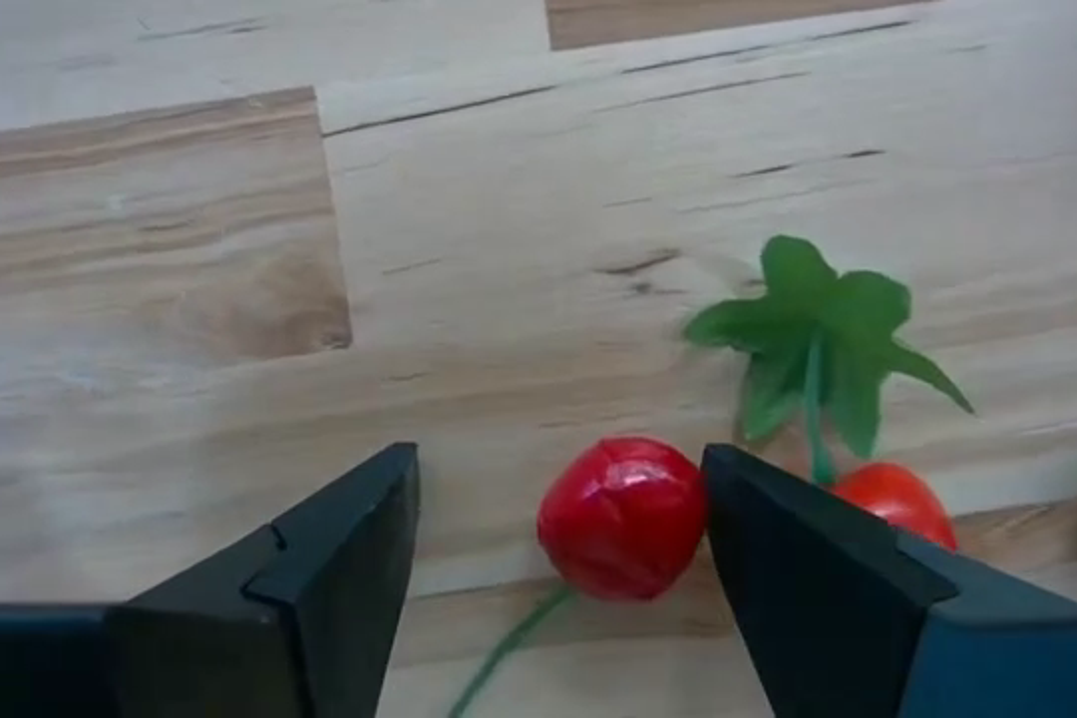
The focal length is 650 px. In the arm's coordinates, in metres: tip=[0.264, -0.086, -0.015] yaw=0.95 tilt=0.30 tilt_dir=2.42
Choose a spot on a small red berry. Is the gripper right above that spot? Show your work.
Small red berry: at (623, 521)
Going straight down, the gripper lands at: (573, 476)
Gap right in the image ≈ 0.005 m
Gap up in the image ≈ -0.002 m
Image right, in the arm's axes = (cos(yaw), sin(yaw)) = (cos(0.95), sin(0.95)) = (0.582, 0.813)
Image up, in the arm's axes = (-sin(yaw), cos(yaw)) = (-0.813, 0.582)
Move = gap right · image right + gap up · image up = 0.005 · (0.582, 0.813) + (-0.002) · (-0.813, 0.582) = (0.005, 0.003) m
New position = tip + move = (0.264, -0.086) + (0.005, 0.003) = (0.269, -0.083) m
Distance to move = √(0.005² + 0.003²) = 0.006 m
Lined up (within 0.02 m)? 0.006 < 0.02, so yes
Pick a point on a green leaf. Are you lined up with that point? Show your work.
Green leaf: at (826, 340)
Going straight down, the gripper lands at: (573, 476)
Gap right in the image ≈ 0.043 m
Gap up in the image ≈ 0.023 m
Image right, in the arm's axes = (cos(yaw), sin(yaw)) = (cos(0.95), sin(0.95)) = (0.582, 0.813)
Image up, in the arm's axes = (-sin(yaw), cos(yaw)) = (-0.813, 0.582)
Move = gap right · image right + gap up · image up = 0.043 · (0.582, 0.813) + 0.023 · (-0.813, 0.582) = (0.006, 0.048) m
New position = tip + move = (0.264, -0.086) + (0.006, 0.048) = (0.270, -0.038) m
Distance to move = √(0.006² + 0.048²) = 0.048 m
Lined up (within 0.02 m)? 0.048 ≥ 0.02, so no
